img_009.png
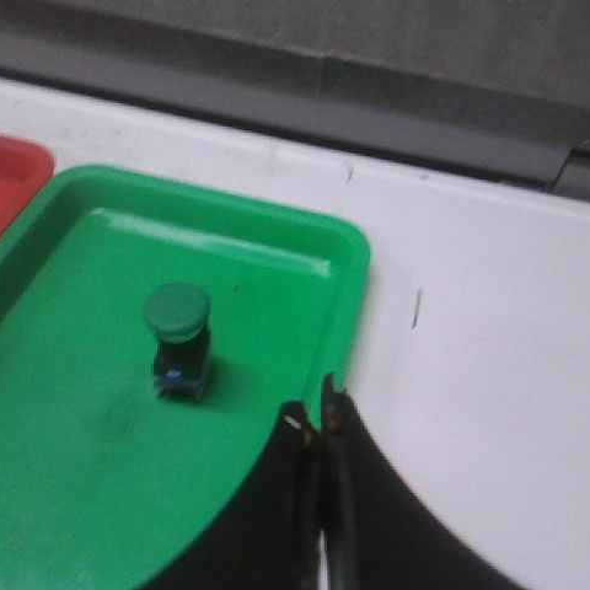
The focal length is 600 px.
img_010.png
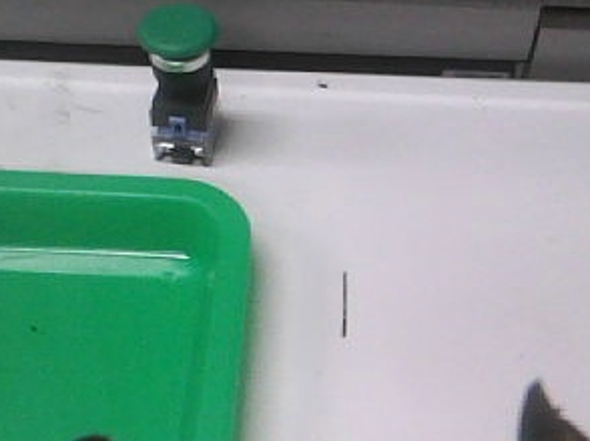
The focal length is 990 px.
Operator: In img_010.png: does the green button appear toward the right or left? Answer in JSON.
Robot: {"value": "left"}
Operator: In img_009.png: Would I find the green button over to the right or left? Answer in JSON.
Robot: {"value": "left"}
